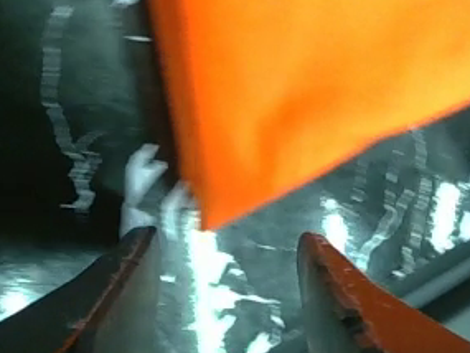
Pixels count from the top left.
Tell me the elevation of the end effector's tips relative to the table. ~1.5 centimetres
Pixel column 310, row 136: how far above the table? ~1.6 centimetres
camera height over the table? ~11.4 centimetres
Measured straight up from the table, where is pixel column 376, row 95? ~1.6 centimetres
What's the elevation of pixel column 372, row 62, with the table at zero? ~1.5 centimetres
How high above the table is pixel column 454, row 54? ~1.8 centimetres
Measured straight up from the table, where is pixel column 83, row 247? ~0.0 centimetres
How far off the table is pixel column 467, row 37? ~1.9 centimetres
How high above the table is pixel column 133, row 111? ~0.0 centimetres
